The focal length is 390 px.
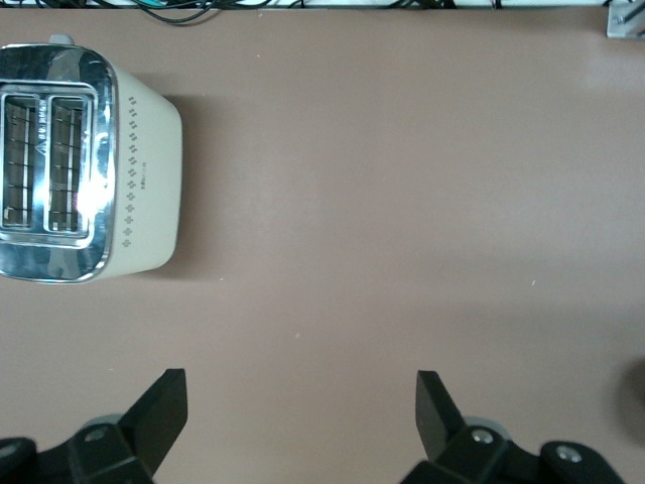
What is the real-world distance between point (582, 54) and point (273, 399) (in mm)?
646

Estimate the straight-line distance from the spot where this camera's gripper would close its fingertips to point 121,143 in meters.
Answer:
0.363

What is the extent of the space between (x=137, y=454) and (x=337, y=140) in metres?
0.492

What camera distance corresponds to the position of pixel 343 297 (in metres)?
0.559

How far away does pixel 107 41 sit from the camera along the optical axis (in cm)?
57.2

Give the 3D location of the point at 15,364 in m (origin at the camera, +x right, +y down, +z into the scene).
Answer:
(-0.479, 0.183, 0.599)

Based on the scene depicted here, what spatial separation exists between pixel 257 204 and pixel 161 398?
44.9 centimetres

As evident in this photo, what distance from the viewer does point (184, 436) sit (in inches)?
22.99

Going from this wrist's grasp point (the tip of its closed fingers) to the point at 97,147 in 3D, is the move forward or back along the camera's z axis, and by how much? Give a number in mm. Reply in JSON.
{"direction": "forward", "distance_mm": 233}

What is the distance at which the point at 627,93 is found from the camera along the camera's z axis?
0.523 metres

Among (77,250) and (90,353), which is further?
(90,353)

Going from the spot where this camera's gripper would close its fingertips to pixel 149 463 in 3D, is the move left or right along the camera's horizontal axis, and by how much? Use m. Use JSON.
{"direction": "left", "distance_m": 0.045}

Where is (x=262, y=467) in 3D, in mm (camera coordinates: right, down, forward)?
(-94, 329, 577)

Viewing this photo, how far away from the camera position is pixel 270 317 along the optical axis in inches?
22.34

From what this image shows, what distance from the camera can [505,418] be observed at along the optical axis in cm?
54.9

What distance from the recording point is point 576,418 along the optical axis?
54.2 centimetres

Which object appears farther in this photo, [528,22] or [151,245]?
[528,22]

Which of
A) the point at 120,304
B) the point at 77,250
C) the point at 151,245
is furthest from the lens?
the point at 120,304

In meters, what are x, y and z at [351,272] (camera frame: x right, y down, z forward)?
(0.036, 0.038, 0.557)

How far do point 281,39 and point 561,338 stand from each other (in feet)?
1.891

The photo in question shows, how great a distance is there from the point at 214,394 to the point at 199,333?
95mm

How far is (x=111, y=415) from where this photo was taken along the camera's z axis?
1.938ft

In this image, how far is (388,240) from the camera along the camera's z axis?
55.2 centimetres

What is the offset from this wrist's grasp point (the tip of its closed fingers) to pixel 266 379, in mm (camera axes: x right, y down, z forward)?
(-76, 133, 407)

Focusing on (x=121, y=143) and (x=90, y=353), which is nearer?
(x=121, y=143)

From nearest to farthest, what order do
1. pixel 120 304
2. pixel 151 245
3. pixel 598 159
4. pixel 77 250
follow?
pixel 77 250 < pixel 151 245 < pixel 598 159 < pixel 120 304

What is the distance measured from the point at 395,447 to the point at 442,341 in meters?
0.169
